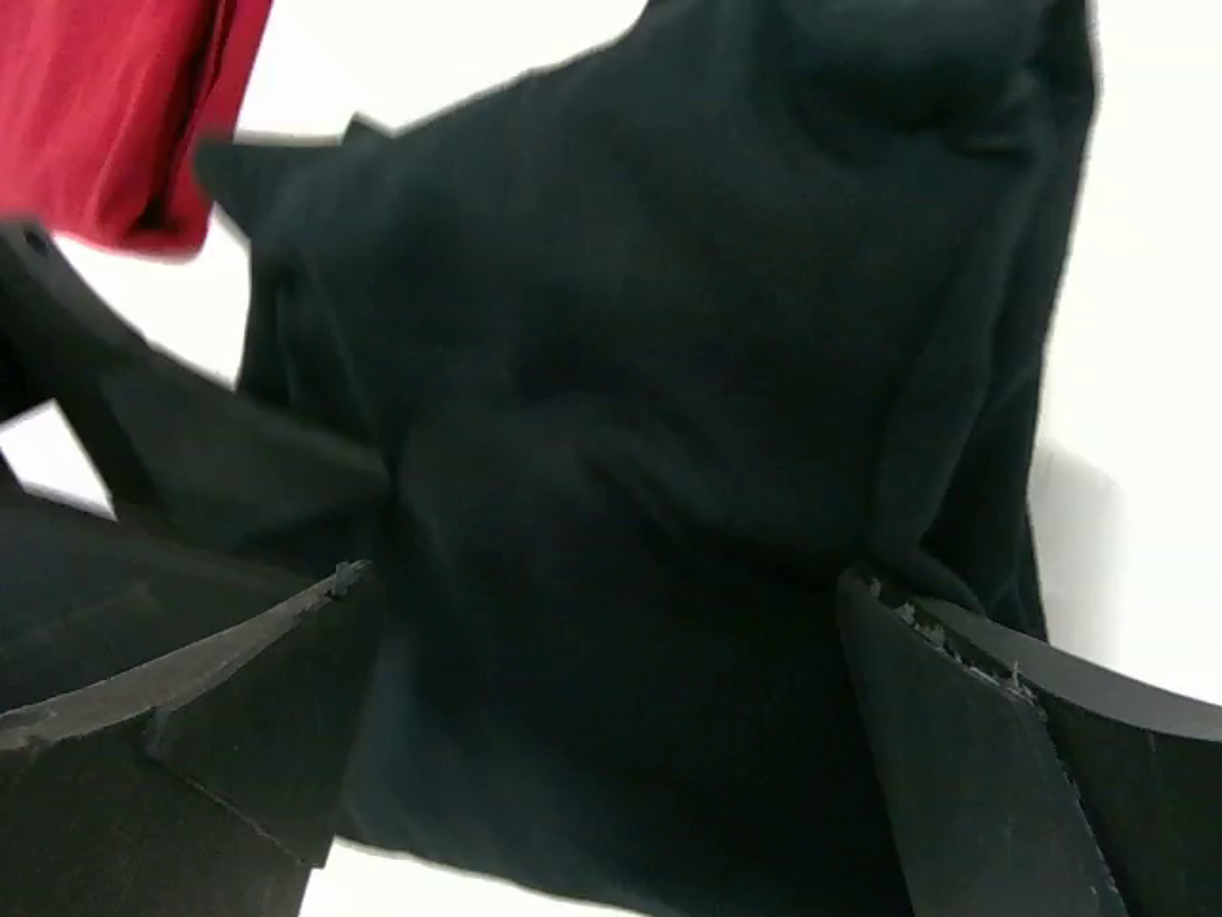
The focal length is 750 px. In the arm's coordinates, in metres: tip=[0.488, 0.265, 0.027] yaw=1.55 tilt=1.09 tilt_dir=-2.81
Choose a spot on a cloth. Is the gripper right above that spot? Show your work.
Cloth: at (111, 85)
Spot straight below the gripper: (640, 586)
Gap right in the image ≈ -0.241 m
Gap up in the image ≈ 0.207 m
Image right, in the arm's axes = (cos(yaw), sin(yaw)) = (cos(1.55), sin(1.55)) = (0.021, 1.000)
Image up, in the arm's axes = (-sin(yaw), cos(yaw)) = (-1.000, 0.021)
Move = gap right × image right + gap up × image up = -0.241 × (0.021, 1.000) + 0.207 × (-1.000, 0.021) = (-0.212, -0.237) m
New position = tip + move = (0.488, 0.265) + (-0.212, -0.237) = (0.276, 0.028) m
Distance to move = √((-0.212)² + (-0.237)²) = 0.318 m
Lined up (within 0.02 m)? 0.318 ≥ 0.02, so no
